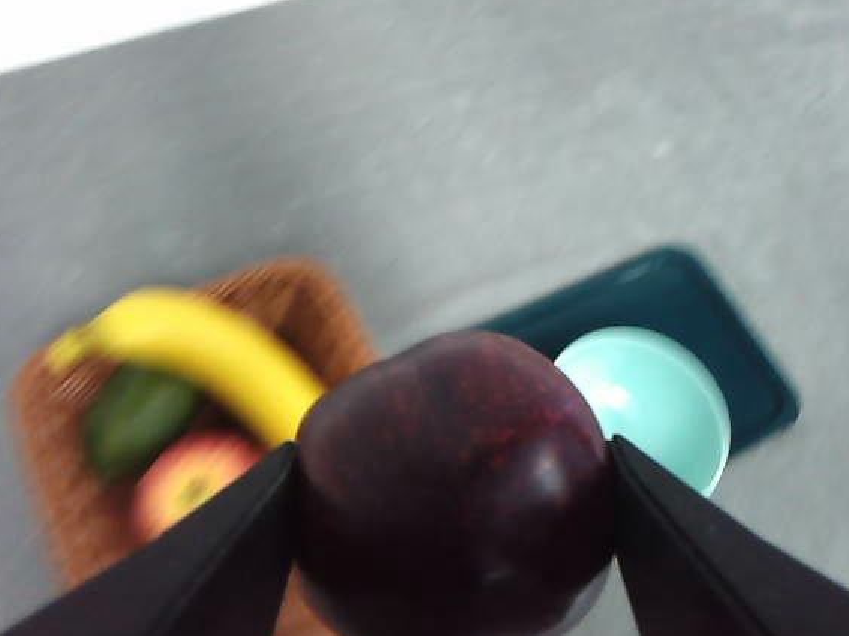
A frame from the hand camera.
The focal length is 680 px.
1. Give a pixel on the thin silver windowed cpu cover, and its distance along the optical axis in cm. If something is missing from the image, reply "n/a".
n/a
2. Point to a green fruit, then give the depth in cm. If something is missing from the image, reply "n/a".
(138, 417), 38.7 cm
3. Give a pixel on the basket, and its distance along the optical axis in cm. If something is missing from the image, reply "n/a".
(56, 491), 37.3 cm
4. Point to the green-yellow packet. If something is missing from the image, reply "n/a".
n/a
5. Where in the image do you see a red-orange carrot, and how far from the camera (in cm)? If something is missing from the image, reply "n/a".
n/a
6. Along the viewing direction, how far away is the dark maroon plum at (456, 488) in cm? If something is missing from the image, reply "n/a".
~9.4 cm
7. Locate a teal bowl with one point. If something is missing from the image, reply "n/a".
(648, 404)
